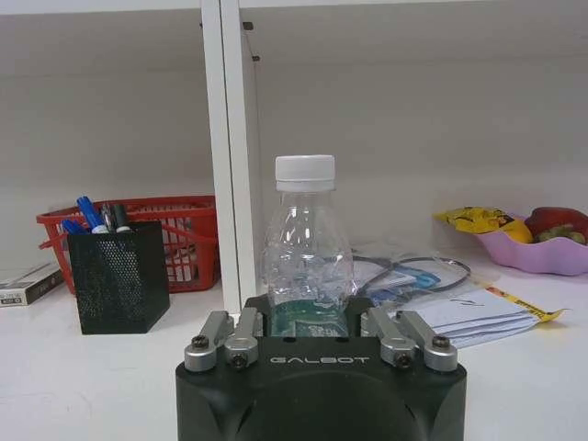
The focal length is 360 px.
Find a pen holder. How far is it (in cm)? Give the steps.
Position in the image: (118, 277)
Endpoints: (113, 232), (127, 334)
Size in pixels = √((127 − 113)² + (334 − 232)²) = 103 px
Real size ≈ 10.8 cm
Distance from the camera = focal length × real size ÷ size in pixels = 360 × 10.8 ÷ 103 = 37.7 cm
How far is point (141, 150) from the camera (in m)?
0.60
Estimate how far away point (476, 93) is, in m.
0.59
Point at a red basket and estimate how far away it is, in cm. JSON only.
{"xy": [175, 241], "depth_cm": 45.4}
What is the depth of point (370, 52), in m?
0.52
